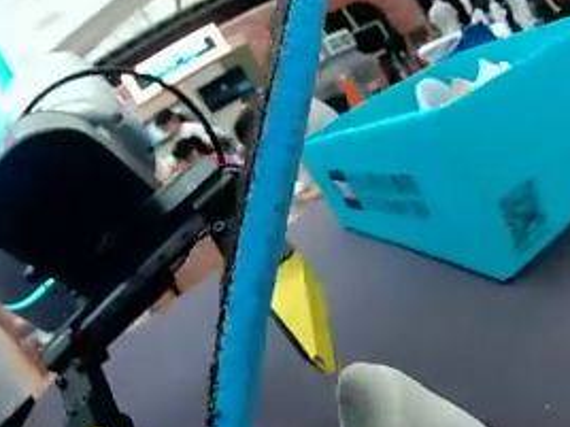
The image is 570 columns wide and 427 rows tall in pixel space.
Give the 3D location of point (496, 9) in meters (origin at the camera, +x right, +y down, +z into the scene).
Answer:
(2.489, -2.471, 4.458)

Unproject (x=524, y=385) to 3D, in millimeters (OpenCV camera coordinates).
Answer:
(139, 90, 216)

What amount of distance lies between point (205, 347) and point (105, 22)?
6.580 metres

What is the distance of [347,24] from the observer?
6372mm

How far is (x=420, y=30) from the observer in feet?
20.123

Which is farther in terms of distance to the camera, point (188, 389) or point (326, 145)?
point (326, 145)

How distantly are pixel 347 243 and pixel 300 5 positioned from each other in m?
0.525

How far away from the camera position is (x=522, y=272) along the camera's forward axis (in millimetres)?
315

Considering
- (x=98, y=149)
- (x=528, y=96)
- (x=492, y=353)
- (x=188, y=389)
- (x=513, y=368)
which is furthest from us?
(x=188, y=389)

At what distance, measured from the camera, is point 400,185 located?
0.400 m

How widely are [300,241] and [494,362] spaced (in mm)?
482

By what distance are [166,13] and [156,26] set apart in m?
0.268

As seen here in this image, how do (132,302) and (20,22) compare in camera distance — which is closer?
(132,302)

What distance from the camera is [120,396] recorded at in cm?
53.0

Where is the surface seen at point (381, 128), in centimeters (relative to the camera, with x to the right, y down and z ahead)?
(8.2, -7.3, 36.9)

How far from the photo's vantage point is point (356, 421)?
0.395 ft

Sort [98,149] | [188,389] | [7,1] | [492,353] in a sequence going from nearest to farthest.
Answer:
1. [98,149]
2. [492,353]
3. [188,389]
4. [7,1]

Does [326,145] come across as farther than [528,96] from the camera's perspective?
Yes

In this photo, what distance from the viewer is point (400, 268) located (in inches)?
17.17

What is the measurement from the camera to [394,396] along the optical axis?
0.361 ft

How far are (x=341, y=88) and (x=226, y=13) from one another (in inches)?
108.99

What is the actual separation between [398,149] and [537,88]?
130 mm

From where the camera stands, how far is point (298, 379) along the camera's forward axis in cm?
35.4
